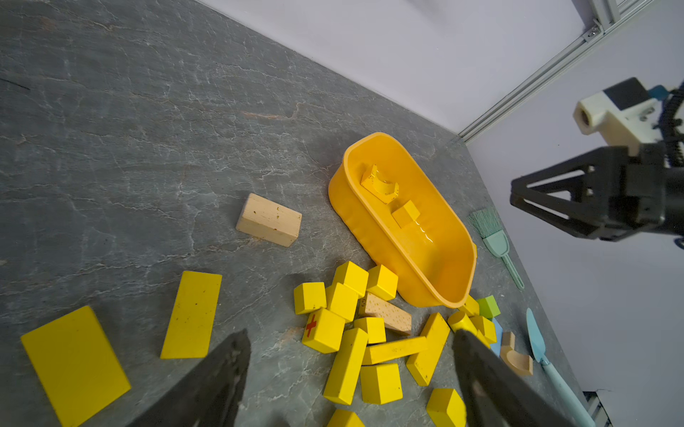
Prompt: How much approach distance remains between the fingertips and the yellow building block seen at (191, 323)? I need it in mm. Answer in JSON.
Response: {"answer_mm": 68}

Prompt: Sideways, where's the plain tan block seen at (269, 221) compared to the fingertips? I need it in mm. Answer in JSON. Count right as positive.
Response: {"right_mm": -77}

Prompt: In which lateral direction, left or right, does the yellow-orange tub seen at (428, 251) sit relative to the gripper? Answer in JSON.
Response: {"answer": "right"}

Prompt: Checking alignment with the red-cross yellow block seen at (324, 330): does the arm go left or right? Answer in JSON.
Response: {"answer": "left"}

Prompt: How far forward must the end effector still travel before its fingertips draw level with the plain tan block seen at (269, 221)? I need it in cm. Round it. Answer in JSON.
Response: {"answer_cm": 15}

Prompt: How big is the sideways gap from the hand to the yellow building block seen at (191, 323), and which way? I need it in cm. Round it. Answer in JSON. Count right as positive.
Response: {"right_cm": -12}

